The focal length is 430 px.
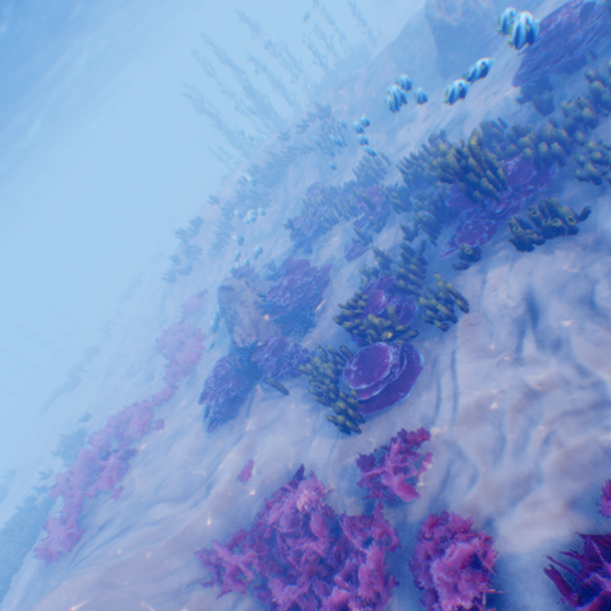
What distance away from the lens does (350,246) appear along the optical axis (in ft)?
43.2

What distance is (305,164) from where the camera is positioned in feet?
70.8

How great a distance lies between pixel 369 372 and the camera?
814 centimetres

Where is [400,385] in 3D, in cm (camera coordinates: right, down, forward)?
(184, 157, 797)

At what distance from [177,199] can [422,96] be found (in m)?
68.7

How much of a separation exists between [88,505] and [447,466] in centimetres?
1144

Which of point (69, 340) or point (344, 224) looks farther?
point (69, 340)

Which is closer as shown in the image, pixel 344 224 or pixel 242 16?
pixel 344 224

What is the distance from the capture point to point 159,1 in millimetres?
39952

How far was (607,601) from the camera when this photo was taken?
3604 millimetres

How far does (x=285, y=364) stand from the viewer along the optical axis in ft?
37.5

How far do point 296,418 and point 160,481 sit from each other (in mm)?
4681

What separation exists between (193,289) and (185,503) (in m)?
16.2

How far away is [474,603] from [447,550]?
2.13 feet

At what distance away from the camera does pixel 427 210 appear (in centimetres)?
1088

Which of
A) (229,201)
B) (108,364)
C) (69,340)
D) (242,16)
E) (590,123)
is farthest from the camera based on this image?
(69,340)

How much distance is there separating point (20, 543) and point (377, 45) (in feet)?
116

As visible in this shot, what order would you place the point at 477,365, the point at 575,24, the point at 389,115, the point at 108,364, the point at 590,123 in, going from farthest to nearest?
1. the point at 108,364
2. the point at 389,115
3. the point at 575,24
4. the point at 590,123
5. the point at 477,365

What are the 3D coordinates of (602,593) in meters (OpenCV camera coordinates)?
(2.72, 2.63, 3.39)

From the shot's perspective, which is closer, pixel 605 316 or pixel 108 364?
pixel 605 316

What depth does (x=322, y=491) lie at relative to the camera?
782 centimetres

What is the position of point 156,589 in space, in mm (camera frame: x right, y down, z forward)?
(-2639, 5066, 7303)

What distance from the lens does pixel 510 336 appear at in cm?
697
